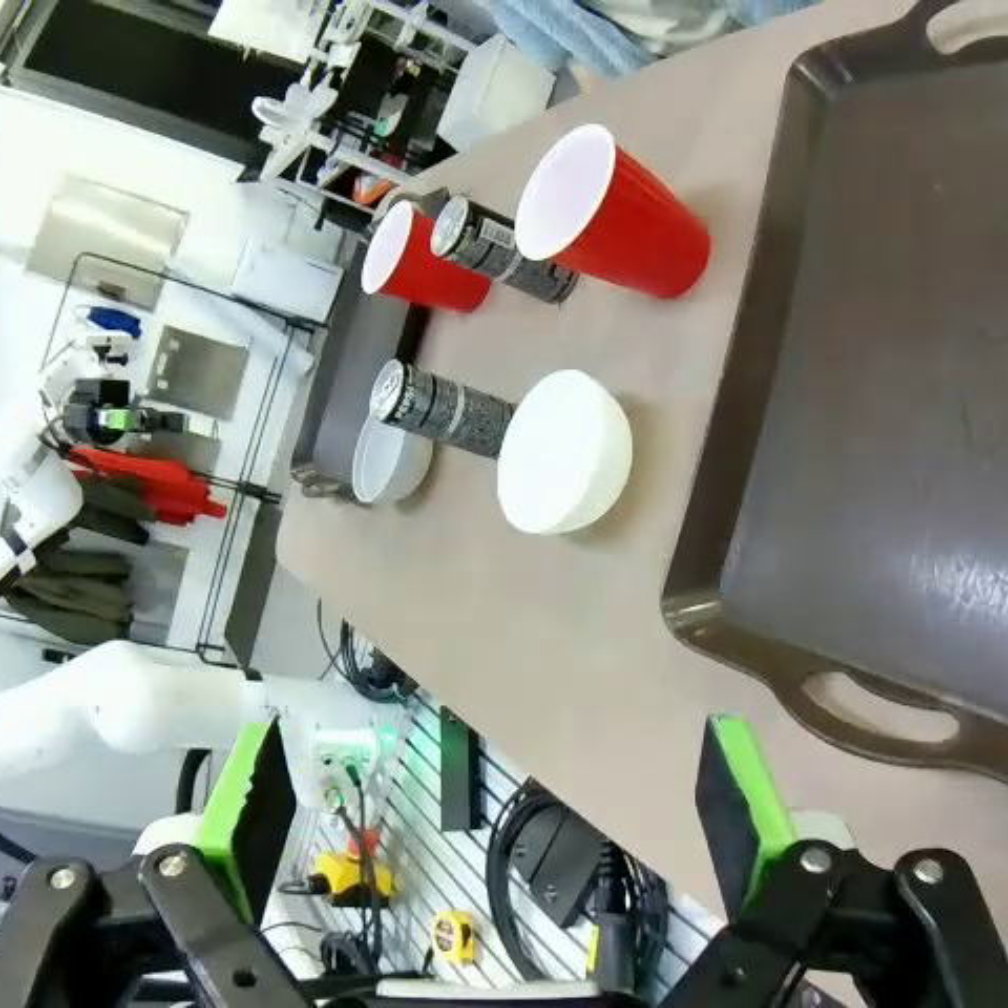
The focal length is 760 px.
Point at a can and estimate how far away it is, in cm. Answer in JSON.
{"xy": [469, 236], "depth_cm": 55.1}
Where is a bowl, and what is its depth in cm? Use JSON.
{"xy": [563, 467], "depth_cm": 48.7}
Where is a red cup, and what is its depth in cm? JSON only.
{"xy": [595, 215], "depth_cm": 41.7}
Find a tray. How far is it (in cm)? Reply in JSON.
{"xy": [914, 523], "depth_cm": 31.7}
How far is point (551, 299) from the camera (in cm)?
61.6
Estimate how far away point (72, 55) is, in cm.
336.7
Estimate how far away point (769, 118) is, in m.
0.448
